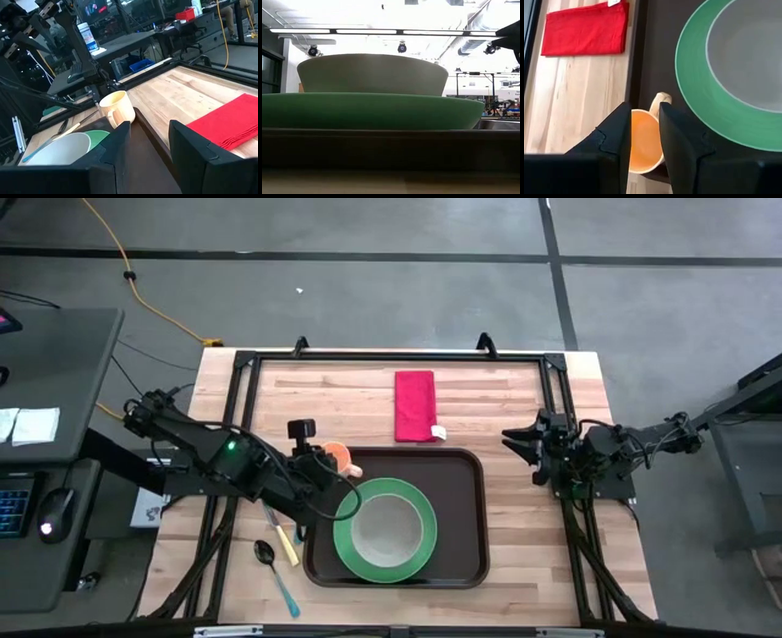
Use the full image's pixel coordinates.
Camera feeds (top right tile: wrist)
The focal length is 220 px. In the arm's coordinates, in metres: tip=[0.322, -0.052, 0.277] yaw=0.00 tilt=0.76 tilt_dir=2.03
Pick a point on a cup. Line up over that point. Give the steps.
Cup: at (642, 144)
Spot straight below the gripper: (701, 136)
Offset right in the picture ≈ -0.080 m
Offset up in the picture ≈ -0.012 m
Picture right, in the arm's axes = (cos(yaw), sin(yaw)) = (cos(0.00), sin(0.00)) = (1.000, 0.000)
Picture up, in the arm's axes = (-sin(yaw), cos(yaw)) = (0.000, 1.000)
Move = offset right × picture right + offset up × picture up = -0.080 × (1.000, 0.000) + (-0.012) × (0.000, 1.000) = (-0.080, -0.012) m
Goal = tip + move = (0.322, -0.052) + (-0.080, -0.012) = (0.242, -0.064) m
Distance to move = √((-0.080)² + (-0.012)²) = 0.081 m
Lined up to begin with (within 0.02 m)? 0.081 ≥ 0.02, so no
